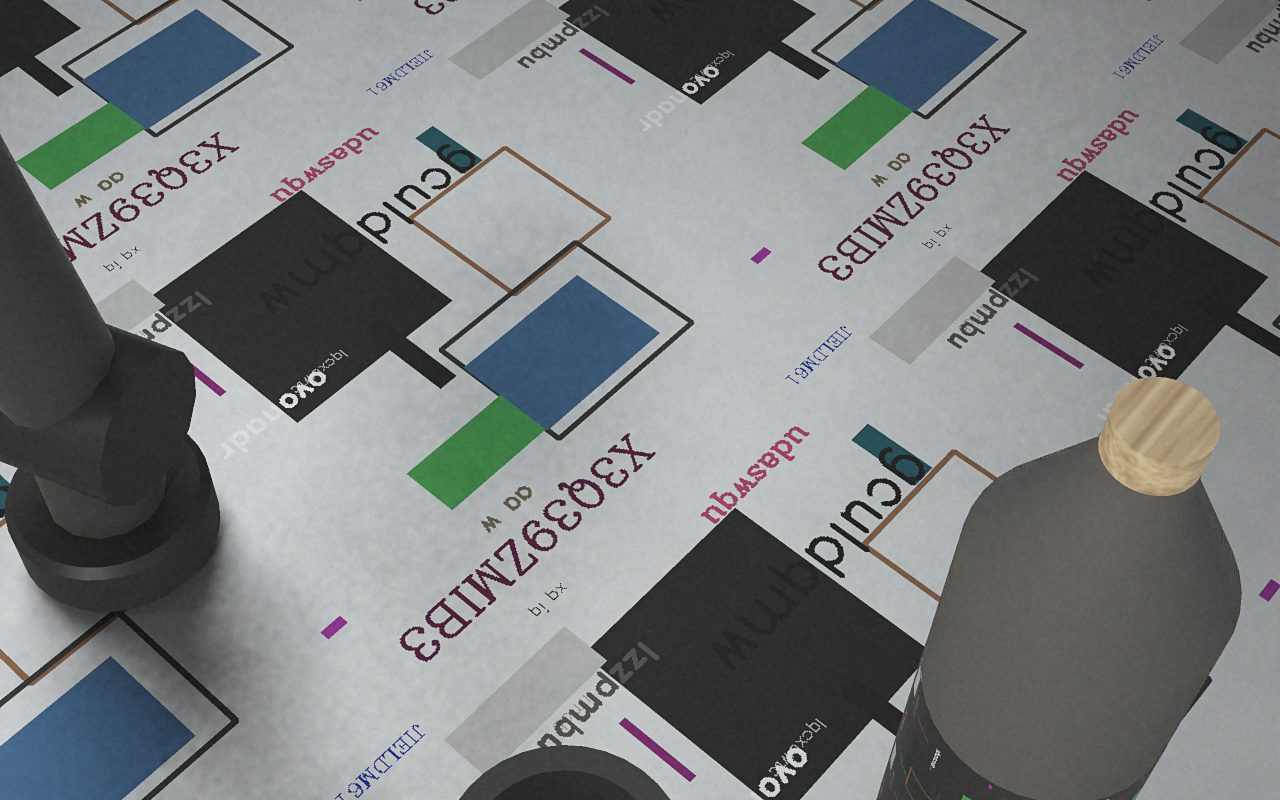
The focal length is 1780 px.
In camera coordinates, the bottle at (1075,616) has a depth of 52 centimeters.
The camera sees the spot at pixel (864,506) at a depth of 85 centimeters.
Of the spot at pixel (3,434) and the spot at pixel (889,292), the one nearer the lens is the spot at pixel (3,434).
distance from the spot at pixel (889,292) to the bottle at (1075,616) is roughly 42 centimeters
